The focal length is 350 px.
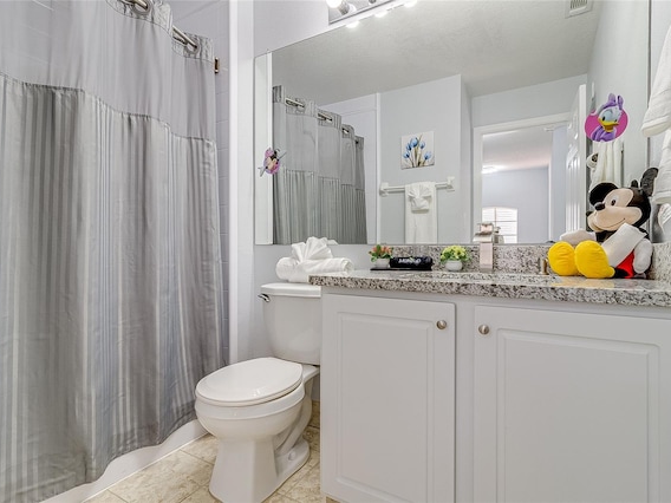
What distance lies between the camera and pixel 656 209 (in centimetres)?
105

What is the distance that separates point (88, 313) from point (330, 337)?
2.79 feet

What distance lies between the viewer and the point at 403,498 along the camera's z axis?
1.05 metres

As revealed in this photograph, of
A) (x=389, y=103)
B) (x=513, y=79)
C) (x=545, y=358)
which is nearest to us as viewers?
(x=545, y=358)

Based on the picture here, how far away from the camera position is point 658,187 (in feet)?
2.49

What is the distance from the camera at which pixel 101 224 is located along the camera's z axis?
132 centimetres

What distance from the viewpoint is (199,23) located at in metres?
2.03

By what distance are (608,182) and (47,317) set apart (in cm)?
194

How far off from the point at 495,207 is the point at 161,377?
1583 mm

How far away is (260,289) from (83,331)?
32.7 inches

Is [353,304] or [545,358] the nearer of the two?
[545,358]

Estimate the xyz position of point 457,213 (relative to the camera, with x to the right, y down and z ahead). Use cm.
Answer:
(53, -17, 150)

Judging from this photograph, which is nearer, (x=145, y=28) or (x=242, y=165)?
(x=145, y=28)

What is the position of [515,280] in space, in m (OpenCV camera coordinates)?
(0.53, 0.09, 1.02)

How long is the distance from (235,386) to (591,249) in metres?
1.25

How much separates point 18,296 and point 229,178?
40.5 inches

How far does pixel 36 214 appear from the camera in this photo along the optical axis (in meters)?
1.17

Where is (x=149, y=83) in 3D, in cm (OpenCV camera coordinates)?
(-78, -71, 148)

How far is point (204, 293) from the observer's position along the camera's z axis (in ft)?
5.67

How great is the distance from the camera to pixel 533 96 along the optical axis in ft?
4.55

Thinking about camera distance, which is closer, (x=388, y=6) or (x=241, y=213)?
(x=388, y=6)

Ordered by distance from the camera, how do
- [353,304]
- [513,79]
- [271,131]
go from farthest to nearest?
[271,131] → [513,79] → [353,304]

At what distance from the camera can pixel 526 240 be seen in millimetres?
1393
